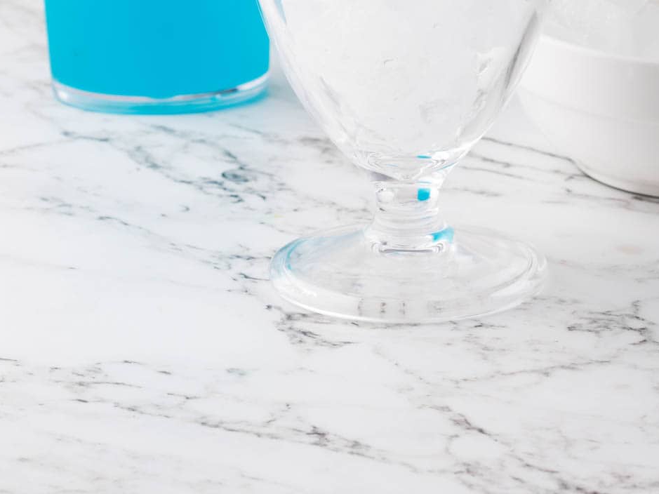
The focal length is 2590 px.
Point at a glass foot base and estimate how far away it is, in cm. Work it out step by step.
Position in the image: (405, 276)
Edge pixels: (269, 274), (542, 276)
Span in the image = √((542 − 269)² + (276 − 274)²) = 273 px
Actual span ≈ 7.2 cm
Depth = focal length × actual span / span in the image = 2590 × 7.2 / 273 = 68.3 cm
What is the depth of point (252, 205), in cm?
74.1
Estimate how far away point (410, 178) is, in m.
0.672
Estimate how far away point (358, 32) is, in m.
0.640
